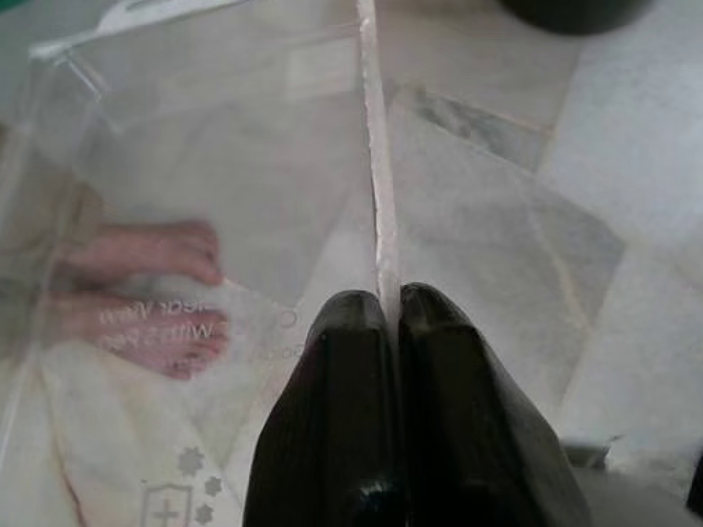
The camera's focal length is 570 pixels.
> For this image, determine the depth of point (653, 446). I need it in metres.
Point (653, 446) sits 0.617 m from the camera.
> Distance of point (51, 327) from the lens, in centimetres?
From the viewpoint of this photo, point (51, 327) is 13.9 cm away.
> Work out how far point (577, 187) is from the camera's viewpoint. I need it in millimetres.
Looking through the camera, point (577, 187) is about 674 mm away.
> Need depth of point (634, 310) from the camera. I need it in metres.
In this image, the depth of point (634, 310) is roughly 0.642 m.
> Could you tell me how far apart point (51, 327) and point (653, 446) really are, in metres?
The estimated distance from point (653, 446) to point (51, 327) is 0.655 m.
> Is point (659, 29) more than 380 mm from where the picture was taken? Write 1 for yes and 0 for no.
1
